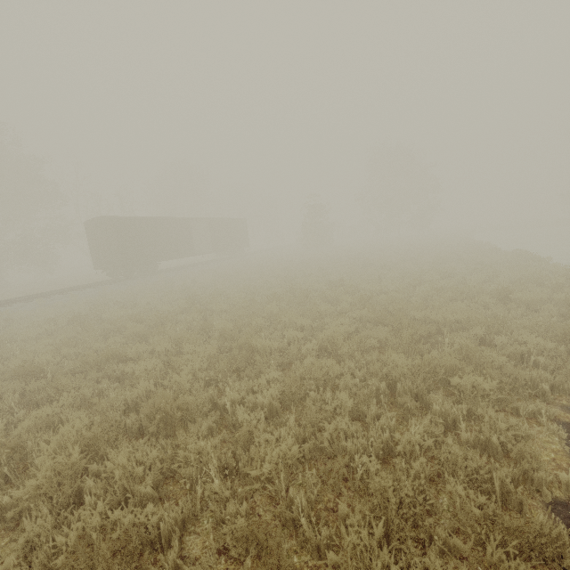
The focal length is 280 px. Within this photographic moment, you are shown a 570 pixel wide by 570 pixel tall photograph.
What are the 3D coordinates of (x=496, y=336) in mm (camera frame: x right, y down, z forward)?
(4673, 1131, 6297)

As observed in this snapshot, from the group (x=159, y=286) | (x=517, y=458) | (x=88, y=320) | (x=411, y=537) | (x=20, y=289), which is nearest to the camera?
(x=411, y=537)

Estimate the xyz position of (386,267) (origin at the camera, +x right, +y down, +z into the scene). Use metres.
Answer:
(5.70, -0.98, 16.06)

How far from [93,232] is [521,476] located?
26059 millimetres

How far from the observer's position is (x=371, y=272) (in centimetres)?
1591

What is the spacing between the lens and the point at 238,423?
4.56m

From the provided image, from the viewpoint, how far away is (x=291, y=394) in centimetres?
499

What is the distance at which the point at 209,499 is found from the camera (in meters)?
3.14

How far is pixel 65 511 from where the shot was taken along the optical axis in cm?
327

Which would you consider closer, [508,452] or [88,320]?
[508,452]

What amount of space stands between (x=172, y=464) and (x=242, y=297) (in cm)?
935

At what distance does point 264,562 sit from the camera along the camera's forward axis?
106 inches

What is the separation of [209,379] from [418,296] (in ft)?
24.7

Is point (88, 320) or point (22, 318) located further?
point (22, 318)

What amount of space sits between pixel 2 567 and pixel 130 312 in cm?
1060

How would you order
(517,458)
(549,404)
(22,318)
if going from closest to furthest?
(517,458) → (549,404) → (22,318)

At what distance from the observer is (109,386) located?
6.14 metres

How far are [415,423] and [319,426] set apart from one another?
1.38 m

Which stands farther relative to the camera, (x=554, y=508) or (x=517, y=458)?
(x=517, y=458)

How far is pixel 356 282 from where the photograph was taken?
13.7 metres

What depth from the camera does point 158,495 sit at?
3373 mm

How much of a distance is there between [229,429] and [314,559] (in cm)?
234
